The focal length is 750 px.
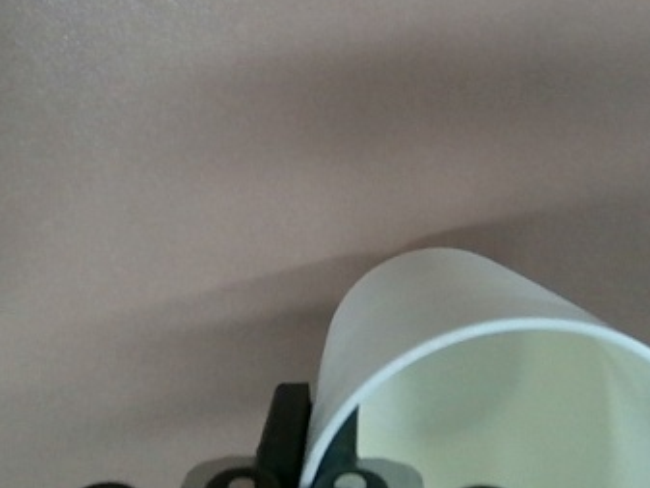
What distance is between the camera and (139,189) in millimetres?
210

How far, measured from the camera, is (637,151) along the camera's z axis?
0.682ft

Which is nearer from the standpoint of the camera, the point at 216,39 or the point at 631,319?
the point at 216,39

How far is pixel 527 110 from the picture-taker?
0.204 meters

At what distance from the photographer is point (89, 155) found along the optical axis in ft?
0.679

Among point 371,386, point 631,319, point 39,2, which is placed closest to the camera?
point 371,386

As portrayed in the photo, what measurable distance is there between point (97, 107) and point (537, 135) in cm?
12.2

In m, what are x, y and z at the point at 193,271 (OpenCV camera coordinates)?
(-0.037, 0.007, 0.217)

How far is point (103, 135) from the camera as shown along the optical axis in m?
0.205

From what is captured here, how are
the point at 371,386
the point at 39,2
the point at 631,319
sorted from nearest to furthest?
1. the point at 371,386
2. the point at 39,2
3. the point at 631,319

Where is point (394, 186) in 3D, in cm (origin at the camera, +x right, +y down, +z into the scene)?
(2.0, -1.7, 21.0)

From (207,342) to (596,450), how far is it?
11.0cm

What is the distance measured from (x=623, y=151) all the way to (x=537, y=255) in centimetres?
3.9

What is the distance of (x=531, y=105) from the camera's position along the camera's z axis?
0.669ft

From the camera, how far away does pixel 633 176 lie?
0.210 metres

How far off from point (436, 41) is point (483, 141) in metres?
0.031

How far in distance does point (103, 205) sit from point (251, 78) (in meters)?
0.055

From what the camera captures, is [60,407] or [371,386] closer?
[371,386]

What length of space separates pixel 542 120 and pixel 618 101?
0.073 ft

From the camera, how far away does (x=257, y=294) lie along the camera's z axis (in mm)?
219

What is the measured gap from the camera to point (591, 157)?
0.208 meters

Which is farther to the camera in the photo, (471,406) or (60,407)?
(60,407)

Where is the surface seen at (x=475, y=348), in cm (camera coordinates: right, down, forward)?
(4.1, 2.8, 20.3)
